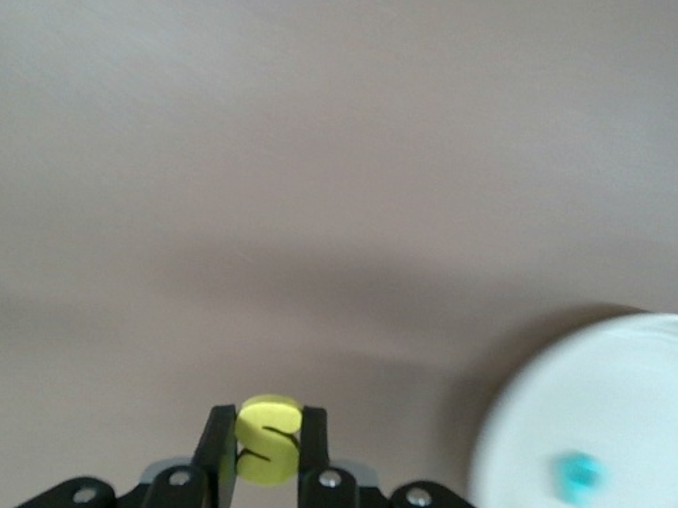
Of the beige plate @ column 628, row 383 and point column 6, row 78, the lower depth value goes to point column 6, row 78.
From the viewpoint of this photo, point column 184, row 399 is 302 millimeters away.
Between point column 665, row 285 and point column 42, row 44, the more distant from the lens is point column 665, row 285.
The scene depth at point column 651, row 211 is 318 millimeters.
The image puts point column 546, row 203 at a depth of 308 millimeters.
The camera is separated from point column 523, row 286 by 316 millimeters.
